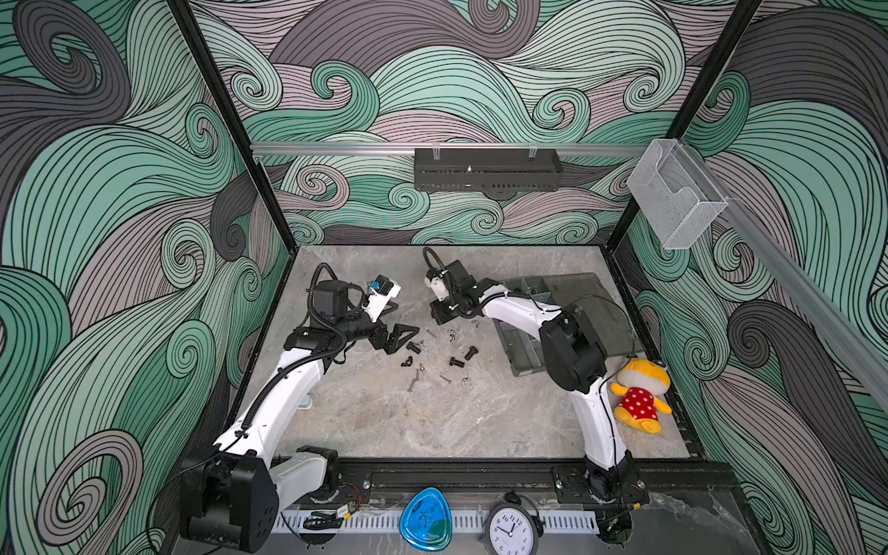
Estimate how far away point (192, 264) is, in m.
0.777
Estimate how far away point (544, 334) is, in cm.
56.1
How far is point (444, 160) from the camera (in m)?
0.971
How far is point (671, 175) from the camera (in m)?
0.957
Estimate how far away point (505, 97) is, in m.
0.877
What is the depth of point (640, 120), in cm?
93.2
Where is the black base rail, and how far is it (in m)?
(667, 483), 0.768 m
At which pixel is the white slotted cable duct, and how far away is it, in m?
(471, 522), 0.710 m
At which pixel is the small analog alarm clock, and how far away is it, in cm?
(515, 526), 68.0 cm
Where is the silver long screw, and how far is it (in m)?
(417, 370), 0.929 m
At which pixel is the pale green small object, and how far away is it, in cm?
(305, 404), 84.2 cm
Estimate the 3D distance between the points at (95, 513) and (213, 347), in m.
0.365
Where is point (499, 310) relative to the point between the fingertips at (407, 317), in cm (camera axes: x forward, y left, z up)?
-9.5, -19.7, 2.8
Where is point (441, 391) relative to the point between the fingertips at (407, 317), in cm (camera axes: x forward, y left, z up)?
11.2, -8.2, -21.0
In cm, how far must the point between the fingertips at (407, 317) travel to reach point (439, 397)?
25.7
